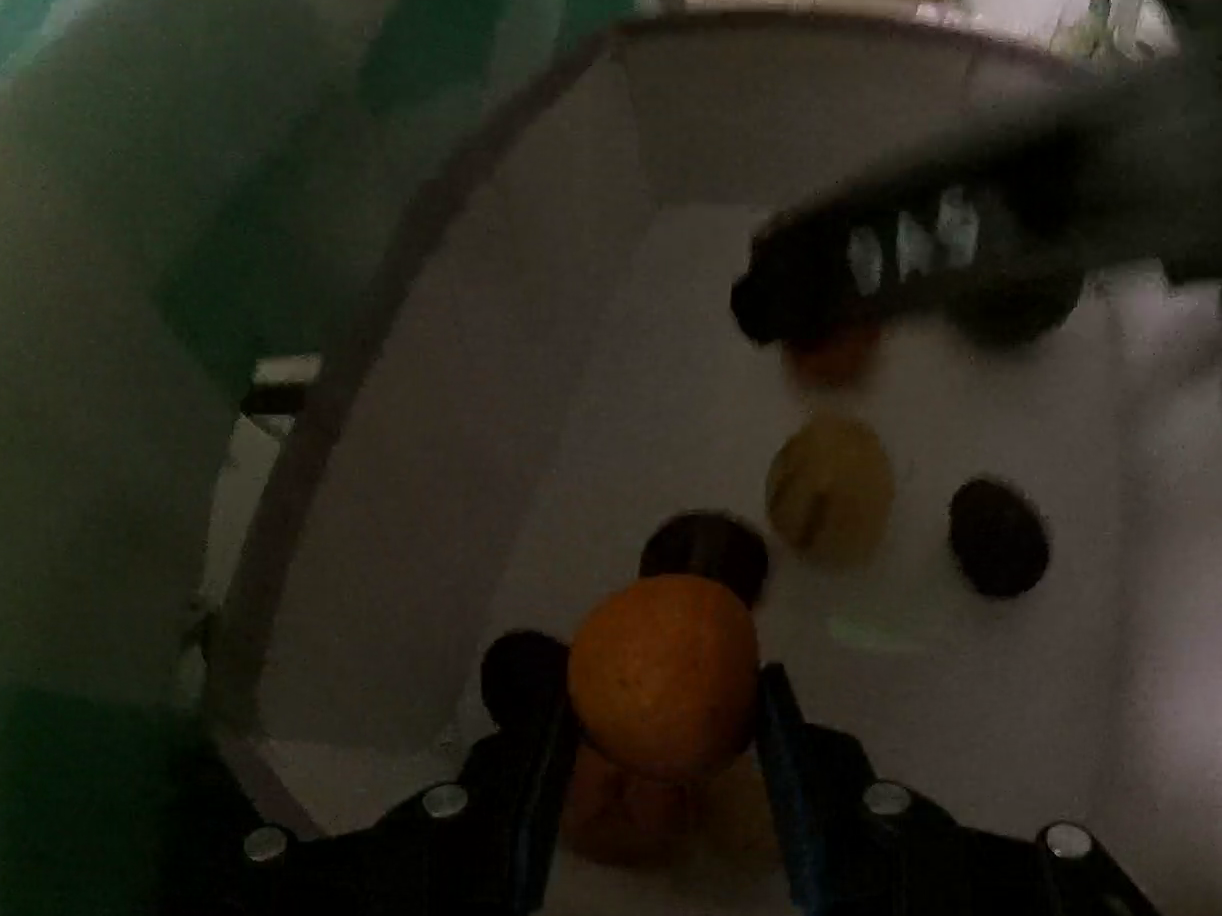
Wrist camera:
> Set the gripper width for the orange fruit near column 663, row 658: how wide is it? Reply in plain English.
Roughly 33 mm.
